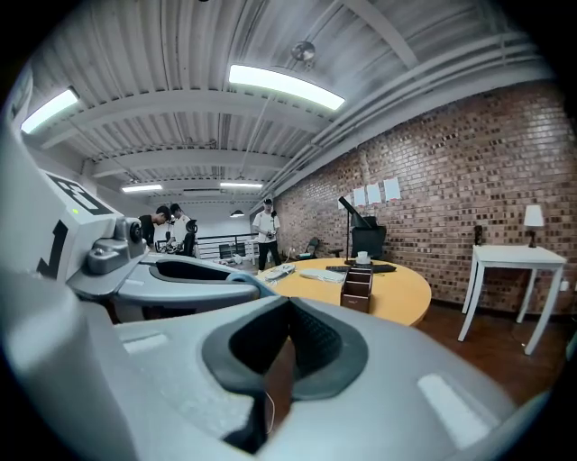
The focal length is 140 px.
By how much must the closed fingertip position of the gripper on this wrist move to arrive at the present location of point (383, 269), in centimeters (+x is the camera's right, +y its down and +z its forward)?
(57.9, 19.9, 60.9)

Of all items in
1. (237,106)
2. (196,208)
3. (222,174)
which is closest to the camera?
(237,106)

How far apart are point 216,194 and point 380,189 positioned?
5.273 m

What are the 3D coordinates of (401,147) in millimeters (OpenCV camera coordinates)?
(1523, -1108, 1376)

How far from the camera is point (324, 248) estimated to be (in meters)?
3.011

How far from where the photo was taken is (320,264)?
1064 millimetres

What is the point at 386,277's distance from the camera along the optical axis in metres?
0.638

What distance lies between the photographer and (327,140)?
2.115 meters

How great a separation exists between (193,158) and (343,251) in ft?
12.451

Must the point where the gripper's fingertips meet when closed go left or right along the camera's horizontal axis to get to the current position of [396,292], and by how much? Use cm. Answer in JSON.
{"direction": "right", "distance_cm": 47.0}

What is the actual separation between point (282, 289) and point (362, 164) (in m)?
2.287

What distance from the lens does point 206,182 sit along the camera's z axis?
423.1 centimetres

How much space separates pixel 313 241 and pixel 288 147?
7.709 ft

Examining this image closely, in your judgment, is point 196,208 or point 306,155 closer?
point 306,155

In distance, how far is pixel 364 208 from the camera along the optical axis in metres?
2.048

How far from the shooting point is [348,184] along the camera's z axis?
2.287 metres

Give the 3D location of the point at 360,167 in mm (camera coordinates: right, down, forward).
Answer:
(1184, -1035, 2028)

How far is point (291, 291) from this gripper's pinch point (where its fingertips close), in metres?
0.574

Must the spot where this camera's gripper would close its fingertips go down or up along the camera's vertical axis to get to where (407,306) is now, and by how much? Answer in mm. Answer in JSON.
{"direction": "down", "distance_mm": 227}

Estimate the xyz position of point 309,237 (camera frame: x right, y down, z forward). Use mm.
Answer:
(516, 229, 3479)

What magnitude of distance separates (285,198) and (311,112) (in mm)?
2847

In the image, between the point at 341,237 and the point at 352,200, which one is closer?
the point at 352,200

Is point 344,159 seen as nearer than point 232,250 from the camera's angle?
Yes

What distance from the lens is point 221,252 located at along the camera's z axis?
483.7 cm

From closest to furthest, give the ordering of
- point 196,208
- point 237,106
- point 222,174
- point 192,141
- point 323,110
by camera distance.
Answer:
point 237,106
point 323,110
point 192,141
point 222,174
point 196,208

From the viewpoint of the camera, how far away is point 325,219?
9.573ft

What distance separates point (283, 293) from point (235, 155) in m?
3.319
